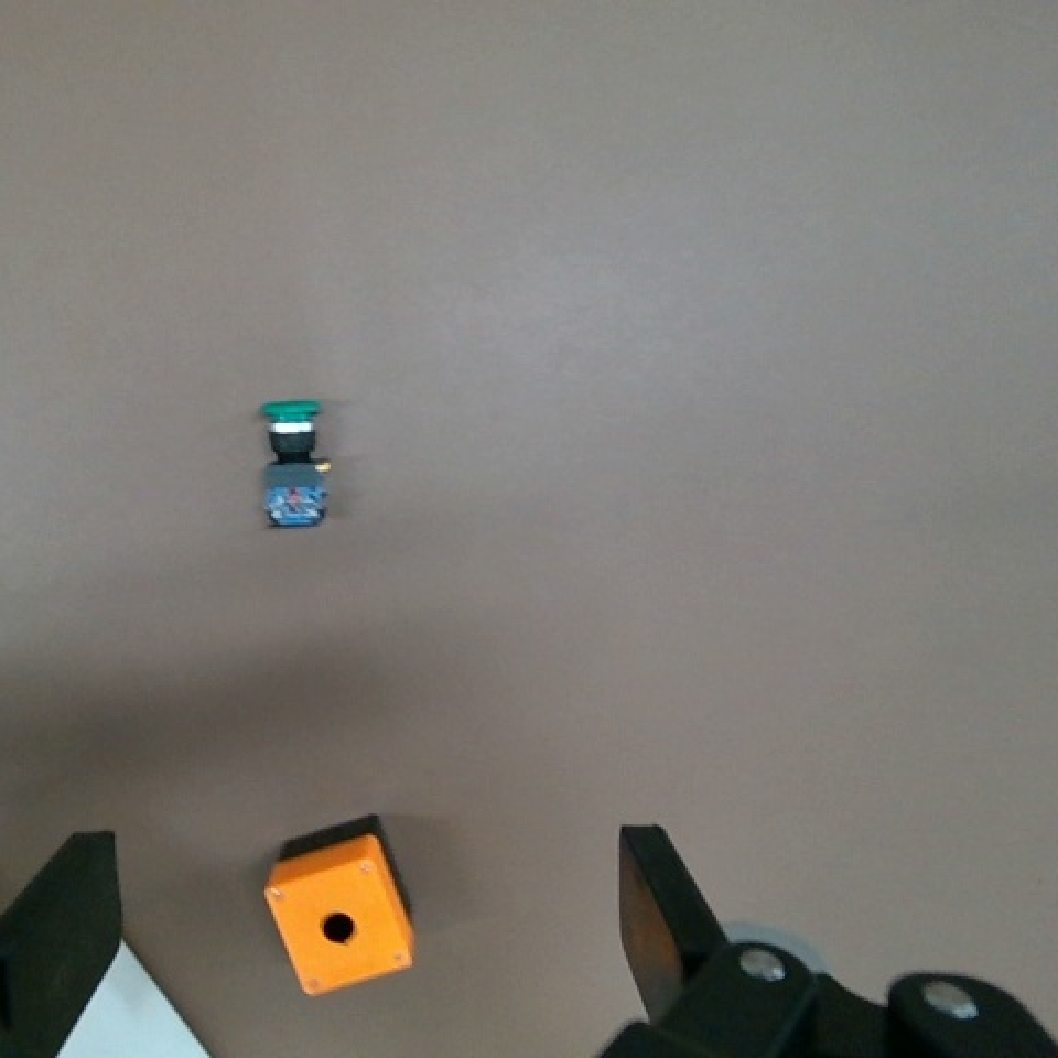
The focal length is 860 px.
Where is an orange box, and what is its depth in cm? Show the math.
Pixel: (336, 893)
Opposite edges: (315, 833), (363, 979)
Apparent size = sqrt((363 - 315)^2 + (979 - 833)^2) = 154 px
Real size: about 9.8 cm
Distance = focal length * real size / apparent size = 860 * 9.8 / 154 = 54.7 cm
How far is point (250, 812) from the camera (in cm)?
59.6
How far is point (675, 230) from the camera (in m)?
0.534
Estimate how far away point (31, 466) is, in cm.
56.3
